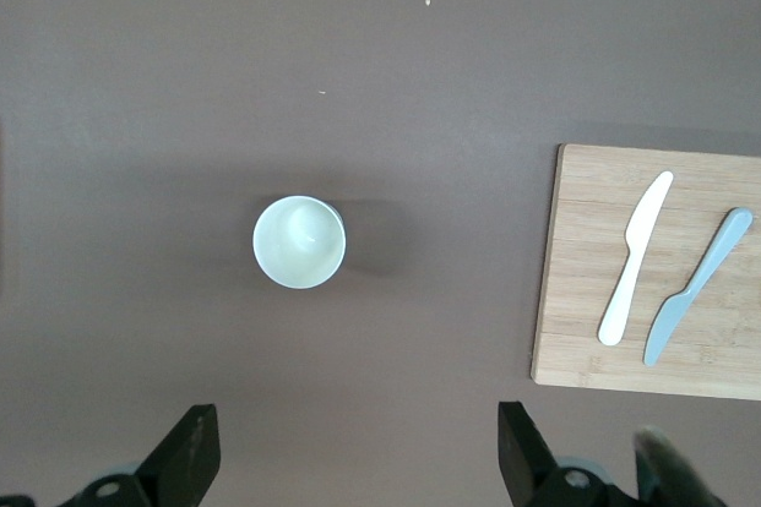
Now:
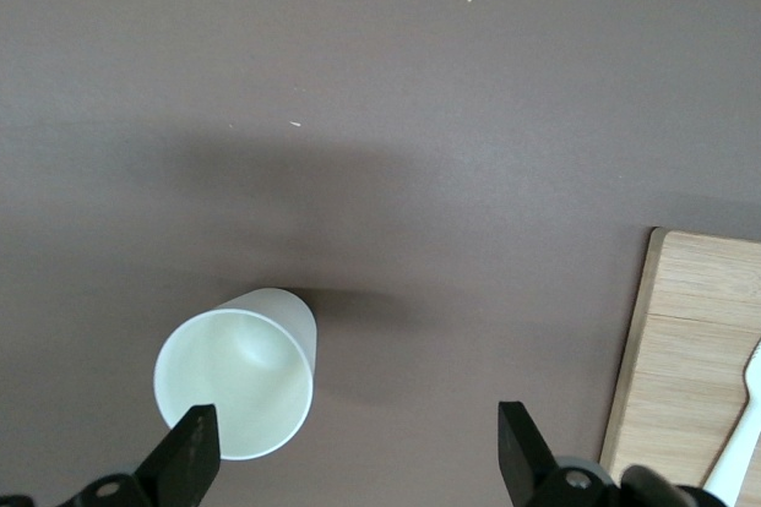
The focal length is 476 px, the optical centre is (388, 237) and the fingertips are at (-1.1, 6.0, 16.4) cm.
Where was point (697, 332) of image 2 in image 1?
[592, 209]
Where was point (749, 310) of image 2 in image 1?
[624, 193]
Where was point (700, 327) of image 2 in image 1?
[593, 206]
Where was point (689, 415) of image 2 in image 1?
[592, 266]
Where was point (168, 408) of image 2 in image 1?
[263, 263]
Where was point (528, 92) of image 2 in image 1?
[471, 60]
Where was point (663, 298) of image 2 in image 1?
[567, 188]
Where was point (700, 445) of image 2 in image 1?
[601, 286]
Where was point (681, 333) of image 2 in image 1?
[582, 211]
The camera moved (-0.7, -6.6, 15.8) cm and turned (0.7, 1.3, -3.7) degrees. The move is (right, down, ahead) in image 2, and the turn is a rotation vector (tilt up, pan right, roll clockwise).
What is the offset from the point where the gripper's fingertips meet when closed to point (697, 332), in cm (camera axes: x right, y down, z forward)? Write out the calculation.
In image 1: (592, 209)
Lens distortion: small
Corrected for the turn = (592, 209) rotated by (-0.7, -1.3, 3.7) degrees = (580, 228)
Shift in x = 580 − 697 = -117 px
Pixels from centre = 580 − 388 = 192 px
Depth = (focal length × move right − pixels from centre × move ahead) ÷ shift = (476 × (-0.7) − 192 × 15.8) ÷ (-117) = (-333.2 − 3033.6) ÷ (-117) = -3366.8 ÷ (-117) = 28.8 cm
Right of the camera ≈ 19.0 cm
Down from the camera ≈ 5.8 cm
Offset = (right, down, depth) − fingertips = (19.0, 5.8, 28.8) − (-1.1, 6.0, 16.4) = (20.1, -0.2, 12.4) cm
Between the fingers? no
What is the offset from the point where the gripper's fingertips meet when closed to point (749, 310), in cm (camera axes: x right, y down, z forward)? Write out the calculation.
In image 1: (624, 193)
Lens distortion: small
Corrected for the turn = (624, 193) rotated by (-0.7, -1.3, 3.7) degrees = (613, 214)
Shift in x = 613 − 749 = -136 px
Pixels from centre = 613 − 388 = 225 px
Depth = (focal length × move right − pixels from centre × move ahead) ÷ shift = (476 × (-0.7) − 225 × 15.8) ÷ (-136) = (-333.2 − 3555) ÷ (-136) = -3888.2 ÷ (-136) = 28.6 cm
Right of the camera ≈ 22.0 cm
Down from the camera ≈ 4.5 cm
Offset = (right, down, depth) − fingertips = (22.0, 4.5, 28.6) − (-1.1, 6.0, 16.4) = (23.1, -1.5, 12.2) cm
Between the fingers? no
